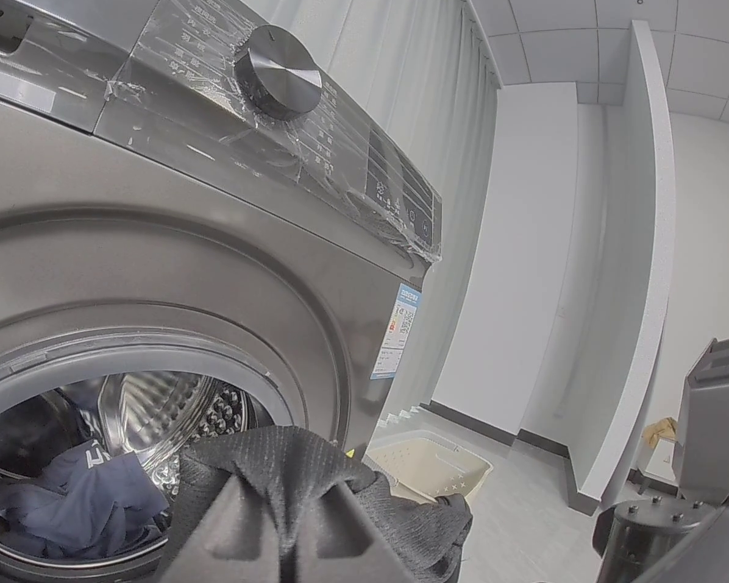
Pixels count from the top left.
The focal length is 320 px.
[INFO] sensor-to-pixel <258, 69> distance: 0.14 m.
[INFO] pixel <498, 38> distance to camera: 2.02 m.
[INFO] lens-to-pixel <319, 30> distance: 0.85 m.
